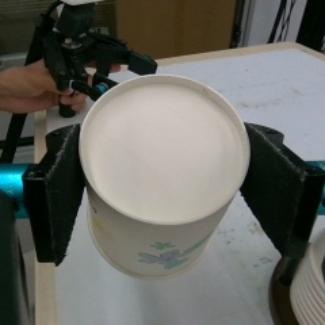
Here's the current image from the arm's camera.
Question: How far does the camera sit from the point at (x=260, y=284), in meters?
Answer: Maybe 0.222 meters.

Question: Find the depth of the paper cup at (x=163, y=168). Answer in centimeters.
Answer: It's roughly 9.5 centimeters from the lens.

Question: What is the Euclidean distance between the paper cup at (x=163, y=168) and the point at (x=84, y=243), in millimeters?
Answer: The distance is about 179 millimeters.

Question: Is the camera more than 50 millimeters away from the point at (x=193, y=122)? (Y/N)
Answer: Y.

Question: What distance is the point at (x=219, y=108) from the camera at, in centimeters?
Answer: 10.8 centimeters, roughly.

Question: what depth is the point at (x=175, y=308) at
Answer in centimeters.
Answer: About 20.6 centimeters from the camera.

